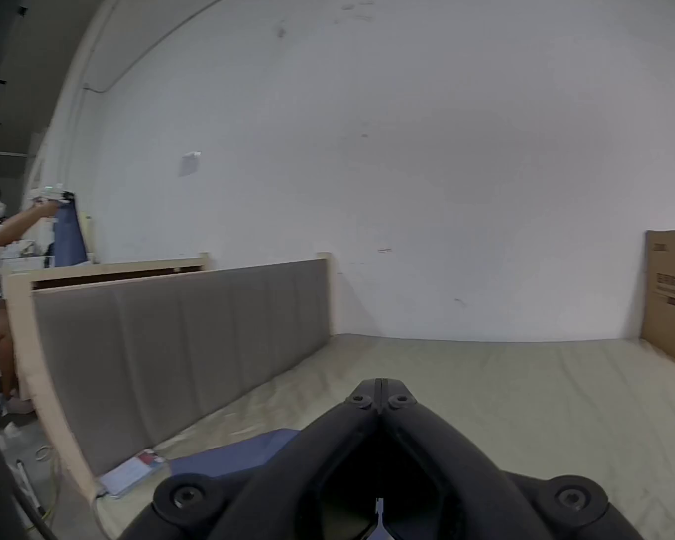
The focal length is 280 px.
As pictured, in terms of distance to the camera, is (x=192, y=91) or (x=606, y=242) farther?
(x=192, y=91)

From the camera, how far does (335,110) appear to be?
1257 mm

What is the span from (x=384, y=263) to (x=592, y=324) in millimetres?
1007

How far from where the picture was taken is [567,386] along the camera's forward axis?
22.81 inches

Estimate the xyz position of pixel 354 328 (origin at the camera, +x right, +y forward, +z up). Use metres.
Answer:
(0.075, 1.316, -0.278)

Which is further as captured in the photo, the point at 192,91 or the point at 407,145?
the point at 192,91

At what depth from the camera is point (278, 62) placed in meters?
1.365

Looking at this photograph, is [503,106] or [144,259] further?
[144,259]

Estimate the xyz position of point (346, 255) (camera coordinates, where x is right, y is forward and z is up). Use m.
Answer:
(0.039, 1.299, 0.069)

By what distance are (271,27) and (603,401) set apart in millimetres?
2445

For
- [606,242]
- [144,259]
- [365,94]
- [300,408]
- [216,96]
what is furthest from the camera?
[144,259]

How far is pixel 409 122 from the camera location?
1124mm

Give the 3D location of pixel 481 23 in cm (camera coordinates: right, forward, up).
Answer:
(66.7, 91.0, 124.7)

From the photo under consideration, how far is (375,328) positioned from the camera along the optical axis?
127.3cm

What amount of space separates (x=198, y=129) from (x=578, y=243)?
2.257 meters

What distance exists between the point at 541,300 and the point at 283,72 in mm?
1786

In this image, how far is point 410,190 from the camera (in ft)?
3.792

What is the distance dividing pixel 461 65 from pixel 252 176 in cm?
122.3

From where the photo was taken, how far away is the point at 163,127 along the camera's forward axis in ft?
5.782

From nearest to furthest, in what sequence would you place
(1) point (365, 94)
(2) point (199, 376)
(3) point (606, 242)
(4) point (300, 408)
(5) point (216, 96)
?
1. (2) point (199, 376)
2. (4) point (300, 408)
3. (3) point (606, 242)
4. (1) point (365, 94)
5. (5) point (216, 96)

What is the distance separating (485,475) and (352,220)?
1255 millimetres

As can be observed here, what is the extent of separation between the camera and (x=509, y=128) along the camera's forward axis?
3.106 feet

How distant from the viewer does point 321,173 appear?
1313 millimetres
